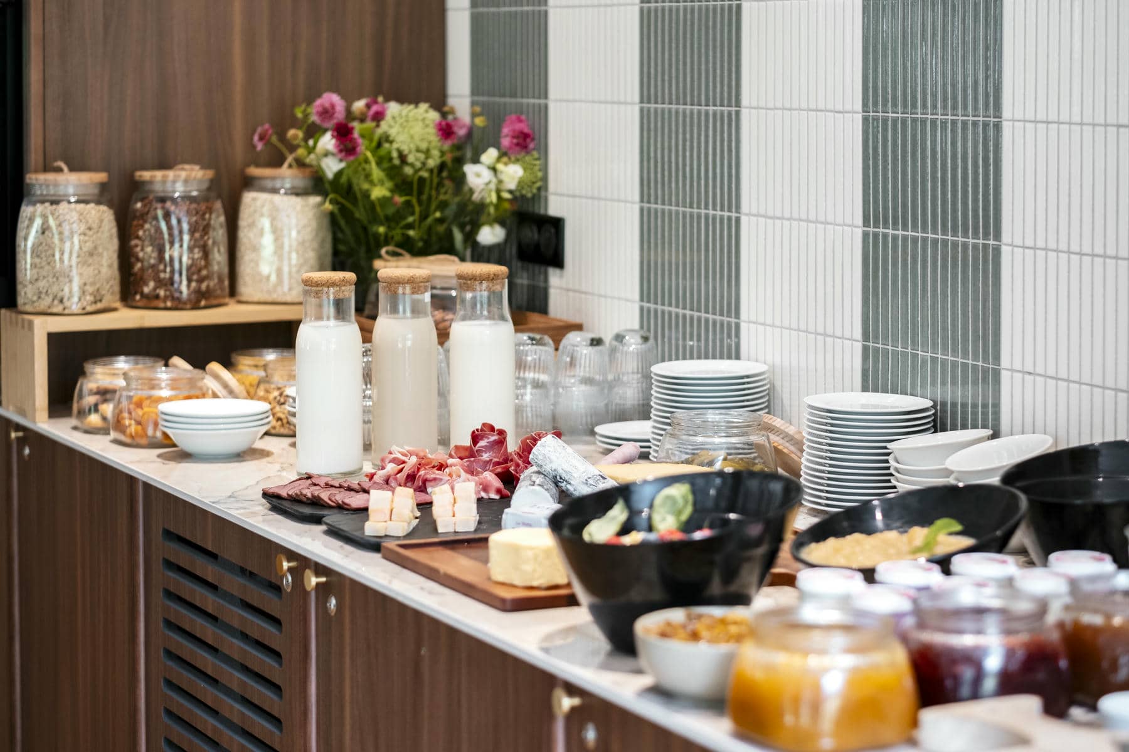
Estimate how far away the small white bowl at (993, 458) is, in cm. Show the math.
Edges: (951, 474), (1053, 440)
Actual size ≈ 12.2 cm
Size in the image = √((1053 - 951)² + (474 - 440)²) = 108 px
Focal length ≈ 2620 px
Depth = focal length × actual size / size in the image = 2620 × 12.2 / 108 = 296.0 cm
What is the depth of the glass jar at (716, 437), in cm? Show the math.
Edges: (659, 447), (773, 451)
Actual size ≈ 14.0 cm
Size in the image = √((773 - 659)² + (451 - 447)²) = 114 px
Depth = focal length × actual size / size in the image = 2620 × 14.0 / 114 = 321.8 cm
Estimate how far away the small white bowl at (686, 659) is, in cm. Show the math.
Edges: (633, 630), (747, 630)
Actual size ≈ 10.2 cm
Size in the image = 747 - 633 = 114 px
Depth = focal length × actual size / size in the image = 2620 × 10.2 / 114 = 234.4 cm
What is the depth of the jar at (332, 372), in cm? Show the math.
Edges: (328, 270), (328, 476)
Actual size ≈ 27.7 cm
Size in the image = 476 - 270 = 206 px
Depth = focal length × actual size / size in the image = 2620 × 27.7 / 206 = 352.3 cm
